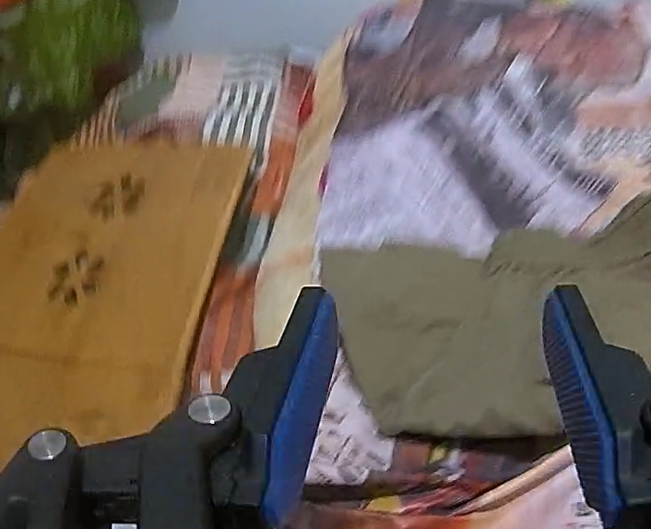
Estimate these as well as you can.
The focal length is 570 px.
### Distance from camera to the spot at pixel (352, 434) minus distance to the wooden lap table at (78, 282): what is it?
-0.198 m

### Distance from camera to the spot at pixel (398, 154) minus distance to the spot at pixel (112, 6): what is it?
-0.760 m

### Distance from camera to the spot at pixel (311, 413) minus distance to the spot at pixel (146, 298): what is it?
-0.453 m

